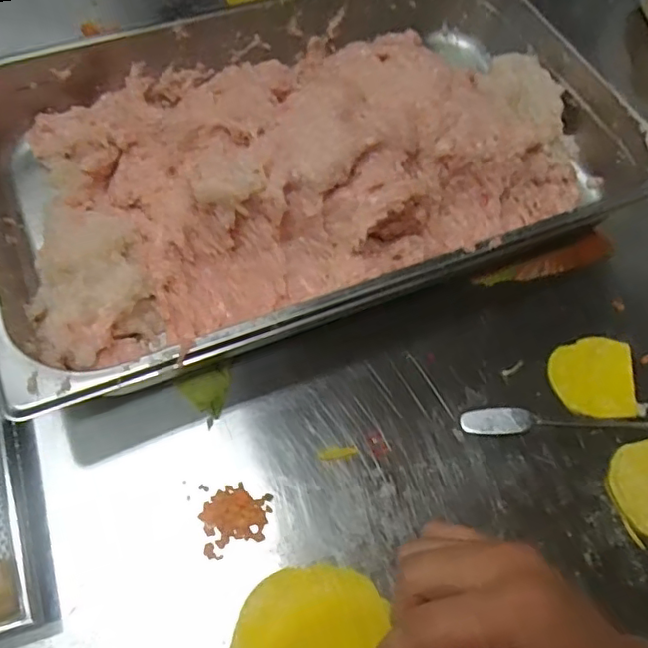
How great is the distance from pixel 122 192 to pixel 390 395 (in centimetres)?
27.0

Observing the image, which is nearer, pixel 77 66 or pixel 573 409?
pixel 573 409

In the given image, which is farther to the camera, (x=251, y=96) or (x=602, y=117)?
(x=602, y=117)

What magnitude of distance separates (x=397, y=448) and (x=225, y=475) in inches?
4.80

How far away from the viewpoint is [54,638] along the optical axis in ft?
1.090

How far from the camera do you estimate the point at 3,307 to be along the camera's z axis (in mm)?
360

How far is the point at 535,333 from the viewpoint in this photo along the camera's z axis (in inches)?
18.07

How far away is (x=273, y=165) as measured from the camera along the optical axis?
16.23 inches

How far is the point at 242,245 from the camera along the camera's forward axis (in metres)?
0.423

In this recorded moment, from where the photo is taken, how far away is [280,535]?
366 mm

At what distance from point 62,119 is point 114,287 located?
19.1 cm

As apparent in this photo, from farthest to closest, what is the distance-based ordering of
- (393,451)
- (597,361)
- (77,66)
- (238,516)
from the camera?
(77,66) → (597,361) → (393,451) → (238,516)

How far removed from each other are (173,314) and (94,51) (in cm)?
25.9

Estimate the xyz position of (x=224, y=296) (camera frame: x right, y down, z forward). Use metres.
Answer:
(-0.076, -0.021, 0.440)

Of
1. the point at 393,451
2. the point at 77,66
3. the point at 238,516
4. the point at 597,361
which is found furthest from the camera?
the point at 77,66

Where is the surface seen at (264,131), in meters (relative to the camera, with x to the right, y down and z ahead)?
(-0.044, -0.140, 0.431)

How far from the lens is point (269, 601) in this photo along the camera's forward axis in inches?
13.64

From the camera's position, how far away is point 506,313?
0.467 meters

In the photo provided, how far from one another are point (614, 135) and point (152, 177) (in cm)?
38.8

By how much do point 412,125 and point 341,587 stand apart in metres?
0.323

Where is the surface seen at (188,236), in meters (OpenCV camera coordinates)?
(-0.101, -0.064, 0.427)

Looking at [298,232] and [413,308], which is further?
[413,308]

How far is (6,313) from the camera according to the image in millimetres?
361
